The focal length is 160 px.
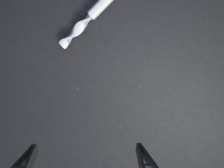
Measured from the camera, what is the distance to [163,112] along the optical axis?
24.5 cm

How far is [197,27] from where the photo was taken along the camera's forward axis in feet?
0.59

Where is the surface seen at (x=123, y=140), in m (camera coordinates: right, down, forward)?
(0.019, 0.095, 0.275)

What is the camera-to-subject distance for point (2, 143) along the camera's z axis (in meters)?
0.26

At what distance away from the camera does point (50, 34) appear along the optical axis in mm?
173

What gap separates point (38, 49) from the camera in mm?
182

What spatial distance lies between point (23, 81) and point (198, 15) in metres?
0.21

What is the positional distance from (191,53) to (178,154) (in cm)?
20.5

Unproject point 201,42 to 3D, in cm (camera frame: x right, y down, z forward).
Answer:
(10.2, -4.8, 19.0)

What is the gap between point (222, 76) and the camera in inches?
8.56

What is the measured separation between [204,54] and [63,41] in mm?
165

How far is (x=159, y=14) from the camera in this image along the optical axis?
170mm

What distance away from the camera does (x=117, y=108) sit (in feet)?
0.78

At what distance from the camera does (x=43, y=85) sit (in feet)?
0.68

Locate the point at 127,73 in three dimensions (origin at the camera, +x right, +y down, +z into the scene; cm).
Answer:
(1.9, -1.4, 20.6)

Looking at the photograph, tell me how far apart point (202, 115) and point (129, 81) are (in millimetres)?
134
